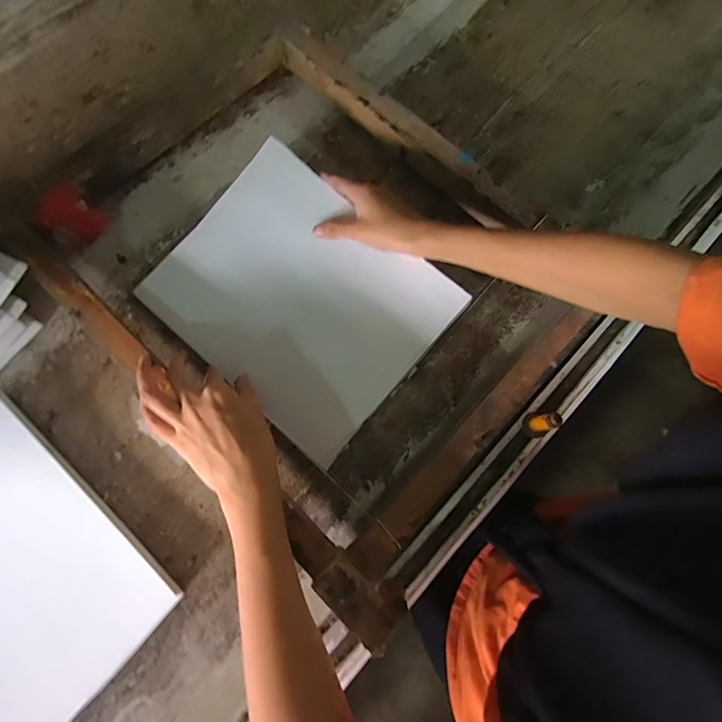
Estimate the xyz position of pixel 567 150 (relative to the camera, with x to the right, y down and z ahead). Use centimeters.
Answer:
(25.1, -25.7, 53.5)

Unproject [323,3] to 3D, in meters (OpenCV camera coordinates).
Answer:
(-0.050, -0.476, 0.586)

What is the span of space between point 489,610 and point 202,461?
0.32 meters

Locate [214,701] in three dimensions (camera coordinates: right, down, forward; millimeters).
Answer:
(-122, 282, 365)

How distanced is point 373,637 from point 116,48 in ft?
2.38

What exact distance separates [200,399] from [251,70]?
0.40 meters

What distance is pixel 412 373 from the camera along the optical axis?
43.7cm

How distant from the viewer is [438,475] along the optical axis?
37.4cm

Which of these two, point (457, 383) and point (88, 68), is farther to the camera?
point (88, 68)

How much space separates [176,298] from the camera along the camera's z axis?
44.9 cm

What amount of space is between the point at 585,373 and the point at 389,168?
0.32 meters

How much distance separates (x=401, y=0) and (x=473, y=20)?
103 millimetres

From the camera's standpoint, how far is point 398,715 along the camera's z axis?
3.477 ft

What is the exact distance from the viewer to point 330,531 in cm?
40.3

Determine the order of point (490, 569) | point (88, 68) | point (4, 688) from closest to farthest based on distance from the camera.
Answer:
point (4, 688)
point (490, 569)
point (88, 68)

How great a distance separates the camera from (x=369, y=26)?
1.926 feet

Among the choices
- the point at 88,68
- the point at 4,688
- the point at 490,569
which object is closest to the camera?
the point at 4,688

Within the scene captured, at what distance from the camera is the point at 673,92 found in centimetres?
55.9

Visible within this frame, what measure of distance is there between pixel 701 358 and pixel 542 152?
336mm

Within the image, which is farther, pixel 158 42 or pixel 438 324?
pixel 158 42

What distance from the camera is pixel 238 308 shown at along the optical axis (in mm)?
454

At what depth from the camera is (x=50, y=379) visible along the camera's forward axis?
439mm

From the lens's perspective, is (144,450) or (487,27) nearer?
(144,450)
